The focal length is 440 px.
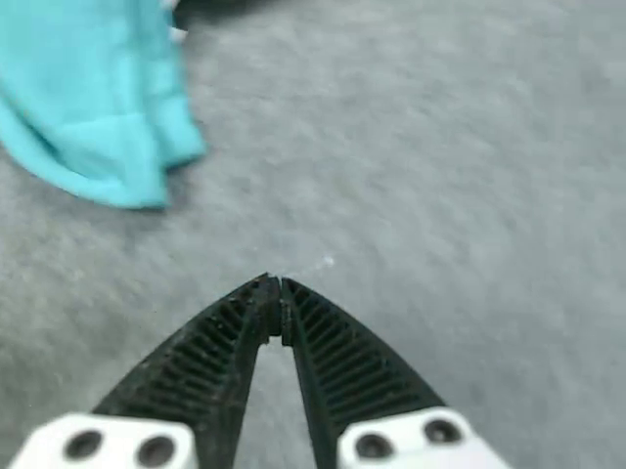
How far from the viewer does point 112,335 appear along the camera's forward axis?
21.6 cm

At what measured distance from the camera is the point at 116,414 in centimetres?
8.0

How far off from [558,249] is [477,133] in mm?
81

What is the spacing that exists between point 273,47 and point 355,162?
2.96 inches

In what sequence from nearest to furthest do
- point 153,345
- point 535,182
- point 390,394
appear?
point 390,394 < point 153,345 < point 535,182

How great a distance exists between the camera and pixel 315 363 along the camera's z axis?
0.10m

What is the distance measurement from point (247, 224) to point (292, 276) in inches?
1.41

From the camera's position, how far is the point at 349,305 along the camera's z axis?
0.24 meters

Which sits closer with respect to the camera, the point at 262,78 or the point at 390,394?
the point at 390,394

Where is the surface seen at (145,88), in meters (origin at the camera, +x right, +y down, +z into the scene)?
(-0.074, -0.064, 0.203)

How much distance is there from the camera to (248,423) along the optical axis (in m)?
0.22

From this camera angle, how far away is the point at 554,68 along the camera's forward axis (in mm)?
261

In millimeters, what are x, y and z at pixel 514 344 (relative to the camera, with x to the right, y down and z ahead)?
(114, 64, 247)

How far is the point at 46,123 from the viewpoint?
7.35 inches

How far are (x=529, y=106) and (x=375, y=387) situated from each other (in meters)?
0.23

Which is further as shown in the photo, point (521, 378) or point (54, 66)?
point (521, 378)

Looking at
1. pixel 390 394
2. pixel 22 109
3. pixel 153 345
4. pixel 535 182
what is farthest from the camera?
pixel 535 182

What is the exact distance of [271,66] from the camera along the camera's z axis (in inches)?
9.29

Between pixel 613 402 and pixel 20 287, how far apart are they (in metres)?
0.32

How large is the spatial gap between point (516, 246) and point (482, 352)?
0.06m

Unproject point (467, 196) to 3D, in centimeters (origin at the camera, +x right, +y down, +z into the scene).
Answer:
(8.9, -1.8, 25.0)

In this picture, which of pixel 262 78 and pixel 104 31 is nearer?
pixel 104 31

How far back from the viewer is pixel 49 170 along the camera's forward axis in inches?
7.57
